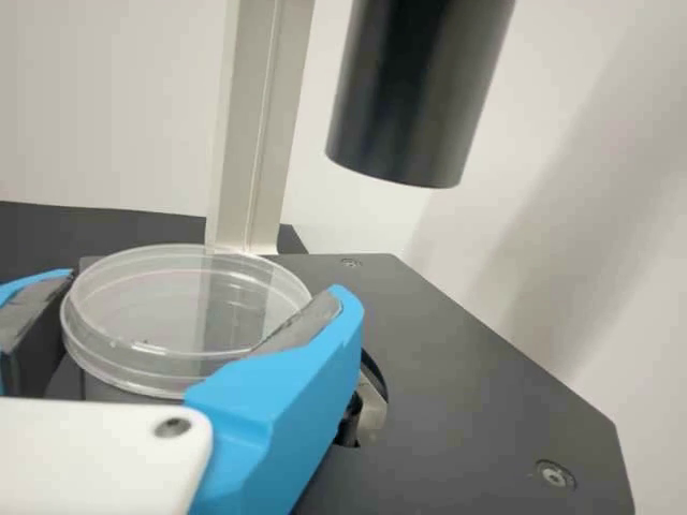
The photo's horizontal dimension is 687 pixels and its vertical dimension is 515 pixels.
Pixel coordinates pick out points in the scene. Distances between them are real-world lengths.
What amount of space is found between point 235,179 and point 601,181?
193 mm

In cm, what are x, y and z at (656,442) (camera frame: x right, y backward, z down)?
(13.5, -20.5, 8.1)

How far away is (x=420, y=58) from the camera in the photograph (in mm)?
114

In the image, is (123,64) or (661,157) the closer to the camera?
(661,157)

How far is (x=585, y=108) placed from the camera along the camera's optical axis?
0.24 m

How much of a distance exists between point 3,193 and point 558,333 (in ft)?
2.25

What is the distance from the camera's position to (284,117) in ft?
0.88

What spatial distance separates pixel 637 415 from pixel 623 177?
0.11 metres

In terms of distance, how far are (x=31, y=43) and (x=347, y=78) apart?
61.8 centimetres

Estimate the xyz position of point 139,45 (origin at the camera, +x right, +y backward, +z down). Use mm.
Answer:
(-262, -604, -269)

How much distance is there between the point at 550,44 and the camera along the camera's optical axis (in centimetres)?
26.5

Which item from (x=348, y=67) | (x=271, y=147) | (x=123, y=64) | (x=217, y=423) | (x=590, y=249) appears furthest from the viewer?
(x=123, y=64)

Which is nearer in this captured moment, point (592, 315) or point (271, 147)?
point (592, 315)

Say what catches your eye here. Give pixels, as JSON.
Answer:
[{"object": "clear round petri dish", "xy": [177, 323]}, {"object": "black microscope stage", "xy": [462, 398]}, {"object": "dark condenser tube", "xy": [413, 87]}]

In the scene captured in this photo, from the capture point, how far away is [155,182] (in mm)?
682

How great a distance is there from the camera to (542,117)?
268 mm

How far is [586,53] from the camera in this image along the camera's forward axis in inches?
9.56

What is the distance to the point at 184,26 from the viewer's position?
612 mm
